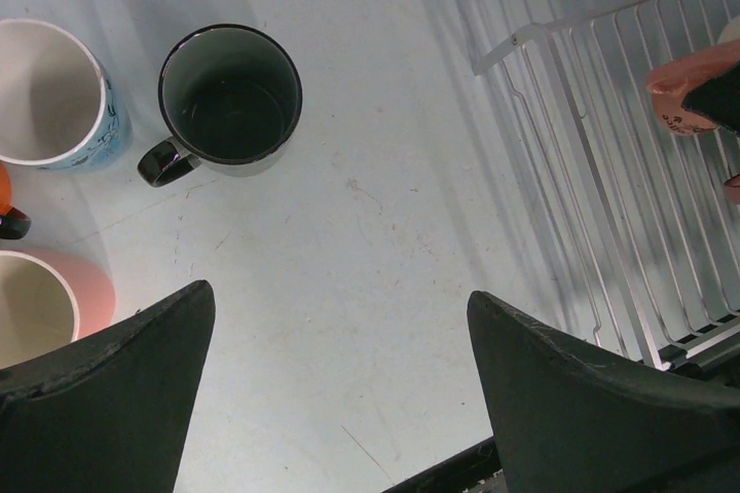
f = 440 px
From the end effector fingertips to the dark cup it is 10.6 inches.
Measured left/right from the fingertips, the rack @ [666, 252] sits 13.0 inches to the right.
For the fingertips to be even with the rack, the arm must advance 7.8 inches.
